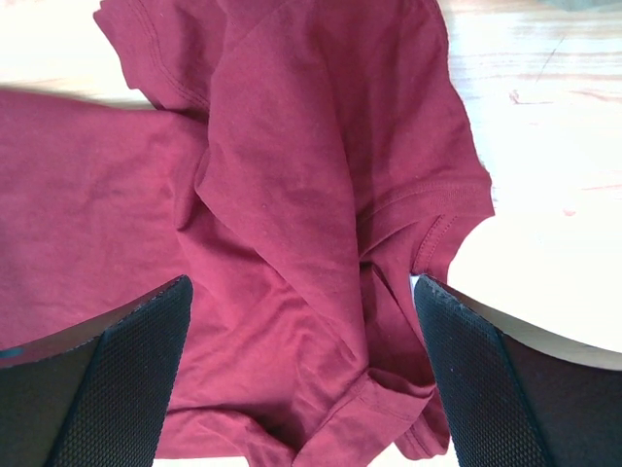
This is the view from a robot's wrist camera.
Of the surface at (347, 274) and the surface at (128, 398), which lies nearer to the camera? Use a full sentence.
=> Of the surface at (347, 274) and the surface at (128, 398), nearest the camera position is the surface at (128, 398).
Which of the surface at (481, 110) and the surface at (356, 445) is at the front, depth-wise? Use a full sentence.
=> Comparing the surface at (481, 110) and the surface at (356, 445), the smaller distance from the camera belongs to the surface at (481, 110).
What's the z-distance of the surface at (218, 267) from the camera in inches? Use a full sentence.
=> The surface at (218, 267) sits 10.7 inches from the camera.
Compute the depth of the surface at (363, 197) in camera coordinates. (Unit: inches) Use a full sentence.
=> The image puts the surface at (363, 197) at a depth of 10.3 inches.
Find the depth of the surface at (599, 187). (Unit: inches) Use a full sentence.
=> The surface at (599, 187) lies at roughly 9.2 inches from the camera.
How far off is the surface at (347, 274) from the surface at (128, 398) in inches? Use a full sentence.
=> The actual distance between the surface at (128, 398) and the surface at (347, 274) is close to 6.4 inches.
